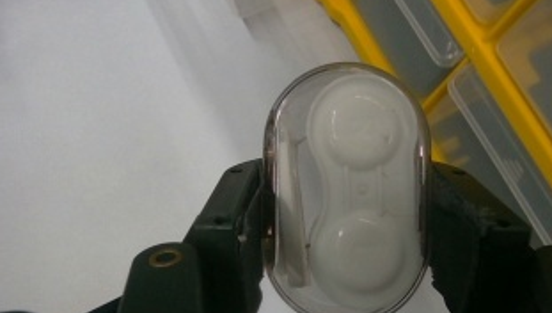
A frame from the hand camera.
depth gap the point at 277,13 vs the point at 36,242: 5.8 cm.
viewer distance to the point at 176,102: 30.4 cm.
depth of the point at 423,98: 25.8 cm.
the point at 442,70/the point at 371,244 farther from lens: The point at 442,70.
Distance (the point at 277,13, the point at 371,244): 28.6 cm.
